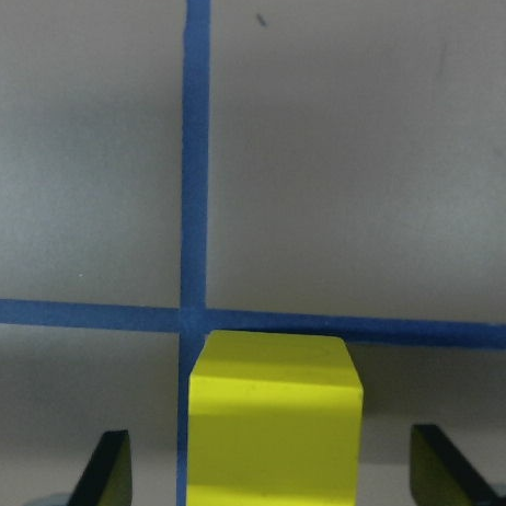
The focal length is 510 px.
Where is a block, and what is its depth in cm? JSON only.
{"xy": [275, 399], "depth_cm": 14.2}
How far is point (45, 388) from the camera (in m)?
0.205
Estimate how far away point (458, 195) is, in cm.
18.1
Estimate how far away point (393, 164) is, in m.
0.182
